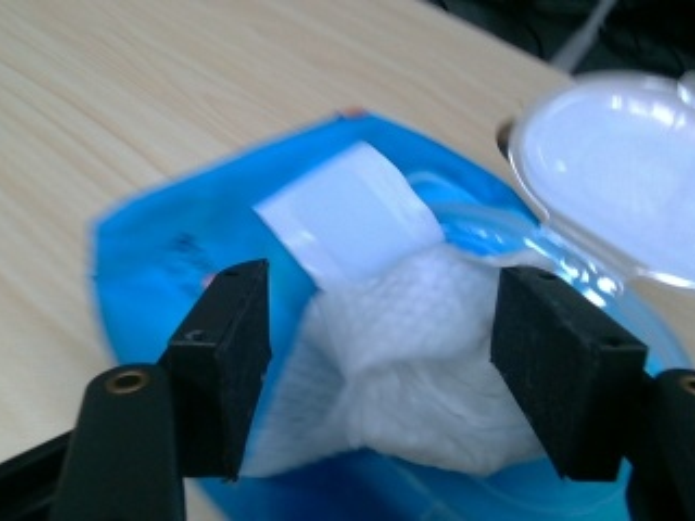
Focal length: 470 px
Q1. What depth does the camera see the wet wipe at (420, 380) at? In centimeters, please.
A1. 9.6 cm

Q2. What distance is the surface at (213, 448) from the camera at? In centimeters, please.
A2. 7.2 cm

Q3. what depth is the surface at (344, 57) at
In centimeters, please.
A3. 28.5 cm

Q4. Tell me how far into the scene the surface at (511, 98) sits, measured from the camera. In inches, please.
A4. 11.4 in

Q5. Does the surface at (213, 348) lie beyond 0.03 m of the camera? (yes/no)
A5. yes

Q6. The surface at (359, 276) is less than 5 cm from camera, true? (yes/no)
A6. no

